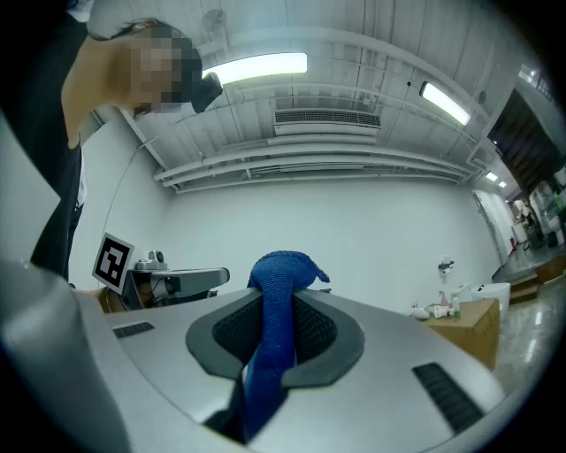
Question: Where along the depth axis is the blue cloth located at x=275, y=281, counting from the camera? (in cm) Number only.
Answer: 8.7

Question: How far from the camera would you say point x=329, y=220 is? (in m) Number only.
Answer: 1.524

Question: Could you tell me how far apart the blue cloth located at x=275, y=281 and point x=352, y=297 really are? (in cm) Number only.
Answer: 141.5

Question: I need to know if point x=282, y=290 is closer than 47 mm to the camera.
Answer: no

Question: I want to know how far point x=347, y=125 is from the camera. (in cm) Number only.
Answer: 123.1

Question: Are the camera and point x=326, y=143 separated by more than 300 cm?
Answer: no

